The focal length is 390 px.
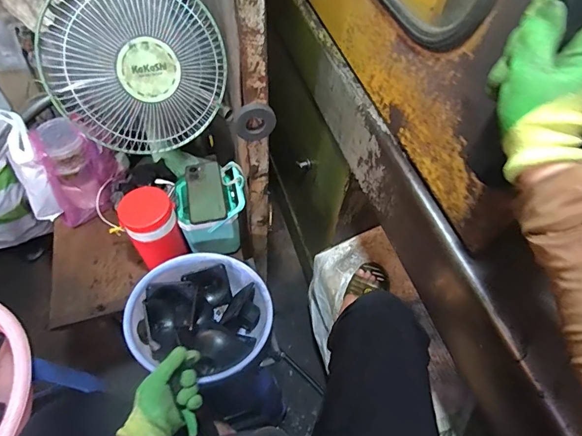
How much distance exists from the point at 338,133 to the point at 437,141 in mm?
316

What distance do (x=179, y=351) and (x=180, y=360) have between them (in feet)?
0.05

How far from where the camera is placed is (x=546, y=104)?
10.92 inches

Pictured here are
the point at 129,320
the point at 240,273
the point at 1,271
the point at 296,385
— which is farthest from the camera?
the point at 1,271

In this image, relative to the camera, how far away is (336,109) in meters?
0.81

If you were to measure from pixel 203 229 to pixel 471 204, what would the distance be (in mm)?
539

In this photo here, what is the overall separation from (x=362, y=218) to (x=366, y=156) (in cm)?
36.7

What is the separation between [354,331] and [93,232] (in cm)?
74.7

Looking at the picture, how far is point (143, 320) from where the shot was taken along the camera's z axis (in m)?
0.74

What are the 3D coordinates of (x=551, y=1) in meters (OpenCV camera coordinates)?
(0.189, -0.158, 0.281)

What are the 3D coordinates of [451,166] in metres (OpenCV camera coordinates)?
(0.213, -0.069, 0.513)

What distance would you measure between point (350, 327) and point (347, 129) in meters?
0.40

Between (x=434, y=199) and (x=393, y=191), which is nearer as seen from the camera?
(x=434, y=199)

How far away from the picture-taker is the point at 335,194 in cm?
93.9

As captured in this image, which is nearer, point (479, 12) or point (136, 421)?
point (479, 12)

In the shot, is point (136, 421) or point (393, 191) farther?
point (393, 191)

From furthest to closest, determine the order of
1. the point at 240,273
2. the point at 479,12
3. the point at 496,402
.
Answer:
the point at 240,273 > the point at 496,402 > the point at 479,12

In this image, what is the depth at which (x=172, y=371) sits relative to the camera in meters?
0.56

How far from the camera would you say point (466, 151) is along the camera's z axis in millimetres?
478

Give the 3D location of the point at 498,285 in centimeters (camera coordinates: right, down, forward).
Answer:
(26.9, 8.8, 50.0)

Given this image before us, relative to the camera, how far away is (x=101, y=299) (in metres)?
0.88

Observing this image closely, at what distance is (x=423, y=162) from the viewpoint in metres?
0.57

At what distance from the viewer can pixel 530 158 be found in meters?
0.29
